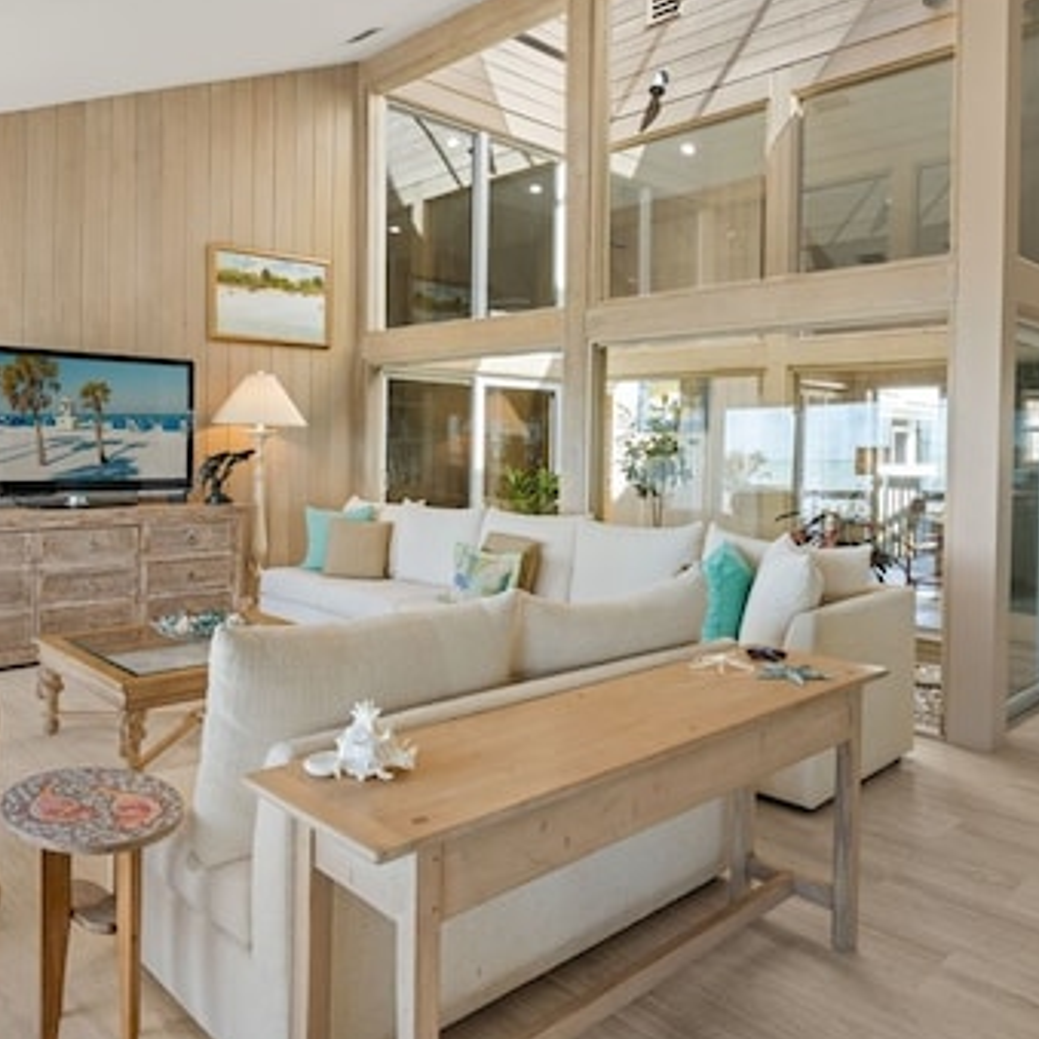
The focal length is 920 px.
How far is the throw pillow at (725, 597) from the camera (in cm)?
362.1
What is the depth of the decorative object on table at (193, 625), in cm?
389.4
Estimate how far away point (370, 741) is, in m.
1.614
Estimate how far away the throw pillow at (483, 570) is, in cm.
467.8
